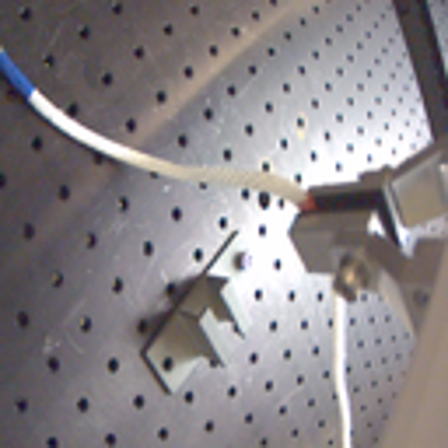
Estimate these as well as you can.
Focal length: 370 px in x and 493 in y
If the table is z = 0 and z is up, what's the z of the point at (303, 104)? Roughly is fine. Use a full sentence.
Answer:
Measured up from the table, the point at (303, 104) is at 0 centimeters.
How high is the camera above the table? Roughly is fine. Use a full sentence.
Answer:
The camera is 20 centimeters above the table.
